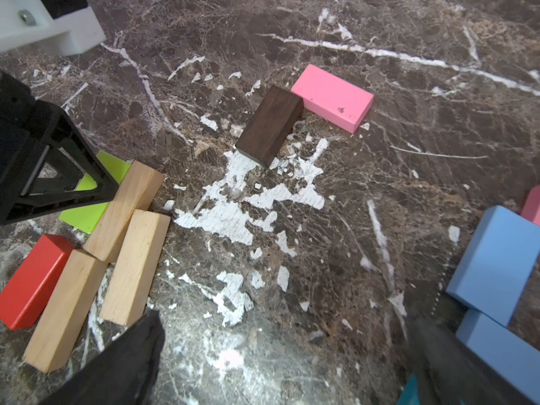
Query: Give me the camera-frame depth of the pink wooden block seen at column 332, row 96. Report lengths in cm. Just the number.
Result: 19.8
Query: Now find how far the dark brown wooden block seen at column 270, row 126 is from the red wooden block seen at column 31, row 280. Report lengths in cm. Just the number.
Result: 21.7
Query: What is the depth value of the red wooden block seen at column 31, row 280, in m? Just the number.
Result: 0.194
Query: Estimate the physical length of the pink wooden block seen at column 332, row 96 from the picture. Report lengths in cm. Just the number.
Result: 6.2
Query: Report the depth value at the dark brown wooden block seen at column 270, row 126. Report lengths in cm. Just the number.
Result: 19.9
